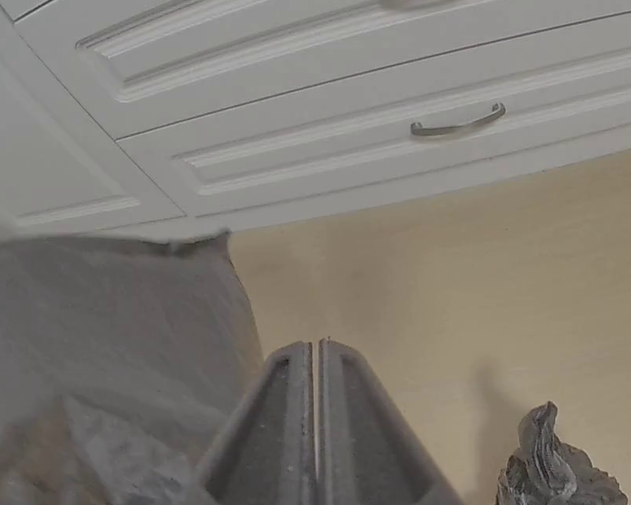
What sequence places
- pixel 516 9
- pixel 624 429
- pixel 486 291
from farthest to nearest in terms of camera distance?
1. pixel 486 291
2. pixel 624 429
3. pixel 516 9

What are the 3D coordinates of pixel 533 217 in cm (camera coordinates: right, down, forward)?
(29.6, -3.6, 51.8)

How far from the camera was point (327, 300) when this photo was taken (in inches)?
22.41

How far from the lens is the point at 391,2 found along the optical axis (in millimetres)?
297

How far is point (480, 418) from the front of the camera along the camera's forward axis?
1.464ft

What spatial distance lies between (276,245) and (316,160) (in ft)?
0.601

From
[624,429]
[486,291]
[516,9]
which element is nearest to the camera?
[516,9]

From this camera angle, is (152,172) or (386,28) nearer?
(386,28)

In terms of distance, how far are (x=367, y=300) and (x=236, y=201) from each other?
0.224 metres

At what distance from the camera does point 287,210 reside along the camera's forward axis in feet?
1.976

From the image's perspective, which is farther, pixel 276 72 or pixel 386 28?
pixel 276 72

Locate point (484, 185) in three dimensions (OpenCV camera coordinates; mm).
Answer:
(244, -88, 559)

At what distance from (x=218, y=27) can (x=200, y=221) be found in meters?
0.359

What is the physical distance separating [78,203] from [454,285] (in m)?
0.563

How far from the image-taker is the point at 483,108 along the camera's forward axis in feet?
1.347

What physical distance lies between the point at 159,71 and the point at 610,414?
0.603 metres

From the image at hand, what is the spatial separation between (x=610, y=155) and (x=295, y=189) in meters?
0.463

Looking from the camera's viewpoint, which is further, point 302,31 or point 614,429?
point 614,429

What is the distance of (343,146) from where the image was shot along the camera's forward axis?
466 millimetres

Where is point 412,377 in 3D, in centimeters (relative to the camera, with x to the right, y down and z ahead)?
(11.5, 15.2, 49.2)

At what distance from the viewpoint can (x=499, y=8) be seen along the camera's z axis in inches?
11.65

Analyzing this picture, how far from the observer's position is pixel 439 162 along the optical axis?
496mm

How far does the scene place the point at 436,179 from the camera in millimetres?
541
